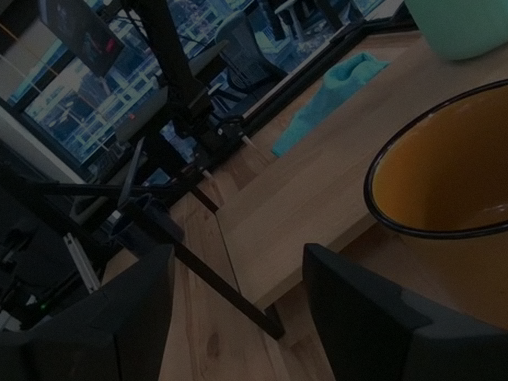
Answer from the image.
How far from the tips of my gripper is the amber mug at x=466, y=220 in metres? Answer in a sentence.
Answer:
Distance is 0.209 m.
